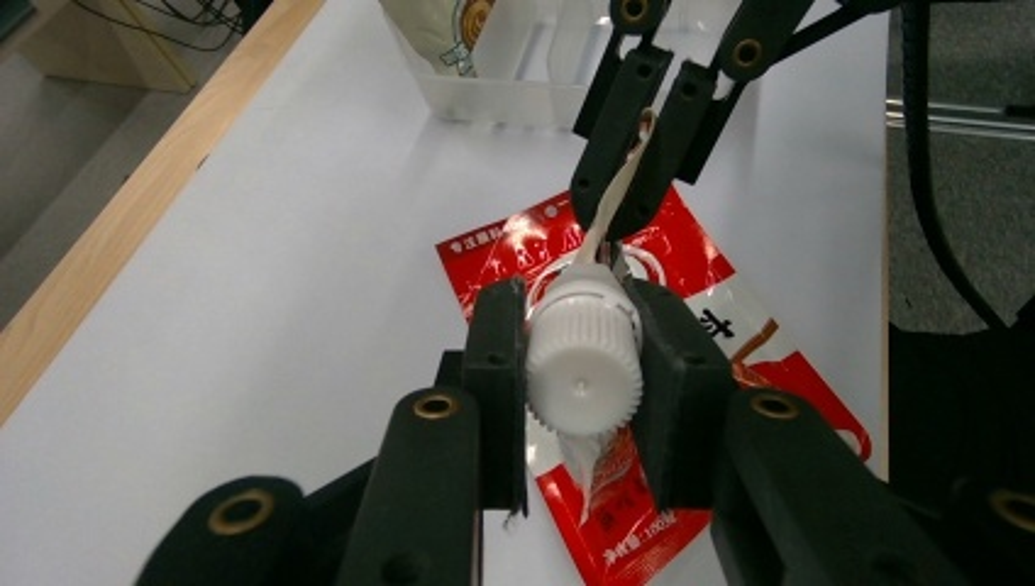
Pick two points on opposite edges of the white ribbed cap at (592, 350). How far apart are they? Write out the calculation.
Real size ~ 1.8 cm
Edge pixels: (528, 350), (638, 350)
Size in pixels = 638 - 528 = 110 px
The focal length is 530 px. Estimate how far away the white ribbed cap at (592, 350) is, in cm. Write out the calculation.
Depth = focal length * real size / size in pixels = 530 * 1.8 / 110 = 8.7 cm
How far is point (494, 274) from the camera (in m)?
0.33
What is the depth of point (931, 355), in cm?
36.4
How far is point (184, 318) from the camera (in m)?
0.35
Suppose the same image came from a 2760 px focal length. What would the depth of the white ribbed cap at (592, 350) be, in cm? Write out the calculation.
Depth = focal length * real size / size in pixels = 2760 * 1.8 / 110 = 45.2 cm
